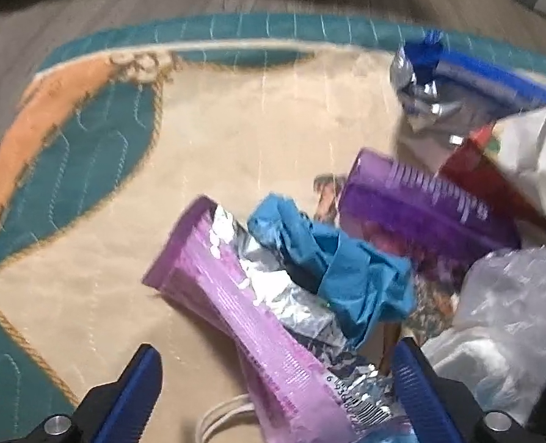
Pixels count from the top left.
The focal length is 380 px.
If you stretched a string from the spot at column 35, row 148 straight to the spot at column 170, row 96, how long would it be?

0.090 metres.

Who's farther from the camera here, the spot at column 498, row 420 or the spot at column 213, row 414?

The spot at column 213, row 414.

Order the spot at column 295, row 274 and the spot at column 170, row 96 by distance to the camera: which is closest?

The spot at column 295, row 274.

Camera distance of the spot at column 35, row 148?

0.193 metres.

